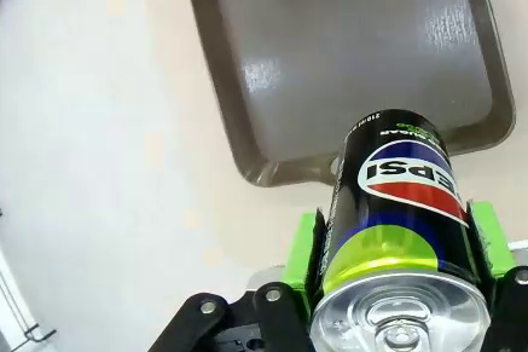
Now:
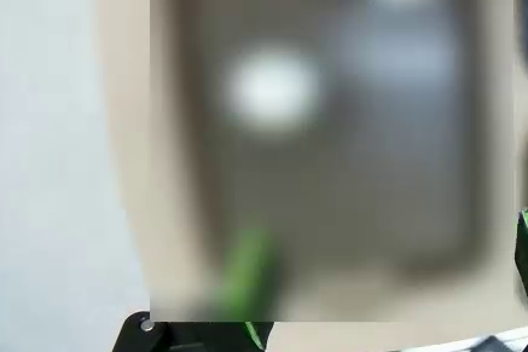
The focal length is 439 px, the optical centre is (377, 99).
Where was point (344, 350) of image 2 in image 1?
hidden
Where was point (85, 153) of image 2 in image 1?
[138, 70]
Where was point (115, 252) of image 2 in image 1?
[169, 158]
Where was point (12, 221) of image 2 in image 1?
[94, 152]
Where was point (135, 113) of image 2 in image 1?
[169, 23]
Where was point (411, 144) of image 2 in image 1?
out of view
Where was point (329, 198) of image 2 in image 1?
[333, 65]
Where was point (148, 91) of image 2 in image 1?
[175, 1]
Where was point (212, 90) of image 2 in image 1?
out of view
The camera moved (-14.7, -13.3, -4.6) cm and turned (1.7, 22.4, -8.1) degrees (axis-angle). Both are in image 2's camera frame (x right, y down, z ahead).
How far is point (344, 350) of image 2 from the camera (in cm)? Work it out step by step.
In image 1: hidden, so can't triangulate
Depth ≈ 45.2 cm
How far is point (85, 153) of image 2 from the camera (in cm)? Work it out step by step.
In image 1: (138, 70)
Lens distortion: too large to triangulate
Depth ≈ 38.7 cm
